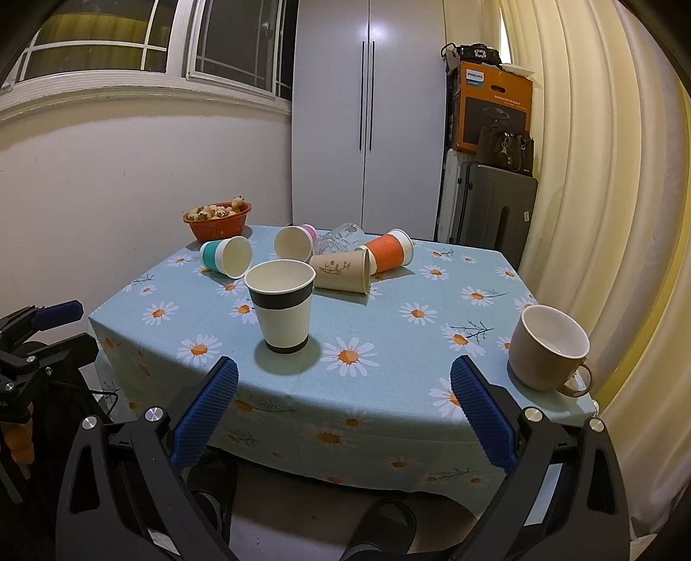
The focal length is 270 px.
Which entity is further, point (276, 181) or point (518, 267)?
point (276, 181)

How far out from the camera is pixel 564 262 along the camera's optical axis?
82.5 centimetres

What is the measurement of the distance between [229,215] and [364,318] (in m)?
0.412

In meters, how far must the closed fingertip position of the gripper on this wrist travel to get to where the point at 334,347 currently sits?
0.187

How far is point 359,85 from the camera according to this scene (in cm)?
133.6

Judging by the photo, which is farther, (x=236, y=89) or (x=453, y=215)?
(x=453, y=215)

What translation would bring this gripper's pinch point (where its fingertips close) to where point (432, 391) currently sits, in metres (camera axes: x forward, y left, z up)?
(0.122, -0.093, -0.073)

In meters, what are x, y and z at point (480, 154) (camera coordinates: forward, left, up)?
(1.093, -0.701, 0.675)

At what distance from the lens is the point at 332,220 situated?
1.843m

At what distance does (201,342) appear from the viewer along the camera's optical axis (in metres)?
0.303

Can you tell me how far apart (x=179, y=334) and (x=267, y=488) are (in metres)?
0.431

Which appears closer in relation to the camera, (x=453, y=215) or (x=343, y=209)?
(x=453, y=215)

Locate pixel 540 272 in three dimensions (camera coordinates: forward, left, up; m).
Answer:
(1.019, -0.956, 0.067)

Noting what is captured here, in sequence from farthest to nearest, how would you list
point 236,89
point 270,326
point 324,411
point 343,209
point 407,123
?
point 343,209 → point 407,123 → point 236,89 → point 270,326 → point 324,411

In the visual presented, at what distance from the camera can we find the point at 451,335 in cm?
33.1

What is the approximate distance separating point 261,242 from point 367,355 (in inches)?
16.89

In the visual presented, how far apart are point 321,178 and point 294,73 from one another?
0.816m

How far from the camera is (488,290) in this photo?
1.437 ft

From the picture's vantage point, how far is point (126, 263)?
632 millimetres

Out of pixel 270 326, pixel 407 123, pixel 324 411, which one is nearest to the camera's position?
pixel 324 411

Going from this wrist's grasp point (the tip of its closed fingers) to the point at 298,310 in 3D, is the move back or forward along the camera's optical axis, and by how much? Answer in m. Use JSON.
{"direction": "forward", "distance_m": 0.144}

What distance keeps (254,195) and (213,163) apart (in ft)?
1.349

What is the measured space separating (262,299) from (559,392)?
1.193ft

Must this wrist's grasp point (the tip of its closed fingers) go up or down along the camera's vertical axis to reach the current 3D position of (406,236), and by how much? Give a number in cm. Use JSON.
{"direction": "up", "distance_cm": 12.8}

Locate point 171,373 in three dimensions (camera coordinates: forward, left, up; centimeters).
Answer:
(28.4, 22.5, -11.4)

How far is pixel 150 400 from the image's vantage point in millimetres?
348

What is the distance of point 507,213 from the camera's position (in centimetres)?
107.6
